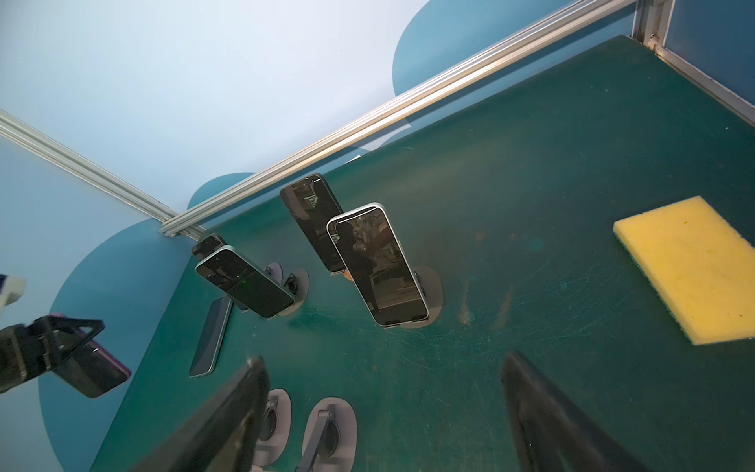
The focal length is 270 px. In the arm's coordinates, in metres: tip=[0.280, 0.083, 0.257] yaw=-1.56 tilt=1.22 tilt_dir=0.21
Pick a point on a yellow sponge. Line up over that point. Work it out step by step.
Yellow sponge: pixel (693, 256)
Where the gripper would land: (501, 423)
Offset right in the picture ≈ 0.199 m
Offset up in the picture ≈ 0.102 m
Picture right, in the arm's axes = (cos(yaw), sin(yaw)) = (cos(-1.56), sin(-1.56)) = (0.011, -1.000)
Picture up, in the arm's axes = (-sin(yaw), cos(yaw)) = (1.000, 0.011)
Move = offset right · picture right + offset up · picture up = 0.199 · (0.011, -1.000) + 0.102 · (1.000, 0.011) = (0.104, -0.198) m
Target = tip + move = (0.280, 0.083) + (0.104, -0.198) = (0.384, -0.115) m
Distance to move = √(0.104² + (-0.198)²) = 0.224 m
Lined up to begin with (within 0.02 m)? 0.224 ≥ 0.02, so no
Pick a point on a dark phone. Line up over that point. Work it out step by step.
Dark phone: pixel (310, 202)
Where the gripper would land: (501, 423)
Offset right in the picture ≈ -0.157 m
Offset up in the picture ≈ 0.226 m
Picture right, in the arm's axes = (cos(yaw), sin(yaw)) = (cos(-1.56), sin(-1.56)) = (0.011, -1.000)
Picture up, in the arm's axes = (-sin(yaw), cos(yaw)) = (1.000, 0.011)
Move = offset right · picture right + offset up · picture up = -0.157 · (0.011, -1.000) + 0.226 · (1.000, 0.011) = (0.224, 0.159) m
Target = tip + move = (0.280, 0.083) + (0.224, 0.159) = (0.504, 0.242) m
Distance to move = √(0.224² + 0.159²) = 0.275 m
Lined up to begin with (within 0.02 m)? 0.275 ≥ 0.02, so no
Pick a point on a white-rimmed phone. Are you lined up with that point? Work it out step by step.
White-rimmed phone: pixel (224, 268)
Where the gripper would land: (501, 423)
Offset right in the picture ≈ -0.316 m
Offset up in the picture ≈ 0.178 m
Picture right, in the arm's axes = (cos(yaw), sin(yaw)) = (cos(-1.56), sin(-1.56)) = (0.011, -1.000)
Picture up, in the arm's axes = (-sin(yaw), cos(yaw)) = (1.000, 0.011)
Move = offset right · picture right + offset up · picture up = -0.316 · (0.011, -1.000) + 0.178 · (1.000, 0.011) = (0.175, 0.318) m
Target = tip + move = (0.280, 0.083) + (0.175, 0.318) = (0.455, 0.401) m
Distance to move = √(0.175² + 0.318²) = 0.363 m
Lined up (within 0.02 m)? 0.363 ≥ 0.02, so no
